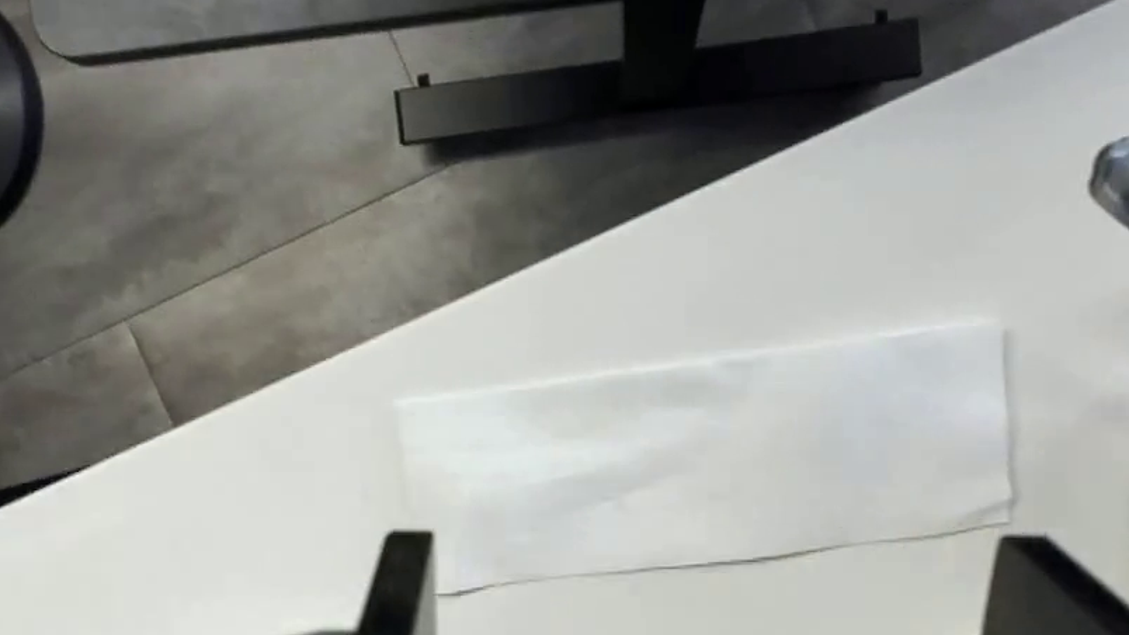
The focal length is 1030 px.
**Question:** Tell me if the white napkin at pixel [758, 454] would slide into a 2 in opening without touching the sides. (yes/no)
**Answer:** no

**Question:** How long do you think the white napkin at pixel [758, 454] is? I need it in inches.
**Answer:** 9.3 in

